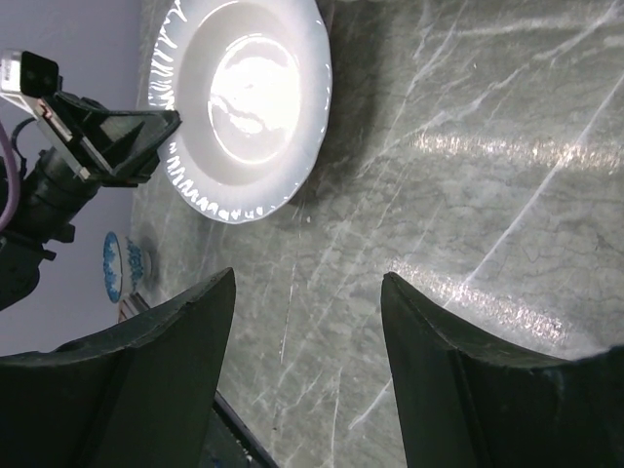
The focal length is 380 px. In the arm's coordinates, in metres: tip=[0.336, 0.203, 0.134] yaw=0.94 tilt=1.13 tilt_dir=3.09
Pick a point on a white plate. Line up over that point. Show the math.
White plate: at (241, 67)
Where the gripper would land: (469, 261)
Gap right in the picture ≈ -0.187 m
Gap up in the picture ≈ 0.161 m
Picture right, in the arm's axes = (cos(yaw), sin(yaw)) = (cos(0.94), sin(0.94)) = (0.590, 0.808)
Picture up, in the arm's axes = (-sin(yaw), cos(yaw)) = (-0.808, 0.590)
Move = gap right × picture right + gap up × picture up = -0.187 × (0.590, 0.808) + 0.161 × (-0.808, 0.590) = (-0.240, -0.056) m
Target = tip + move = (0.336, 0.203) + (-0.240, -0.056) = (0.096, 0.147) m
Length of the move = √((-0.240)² + (-0.056)²) = 0.246 m
Lined up to begin with (within 0.02 m)? 0.246 ≥ 0.02, so no
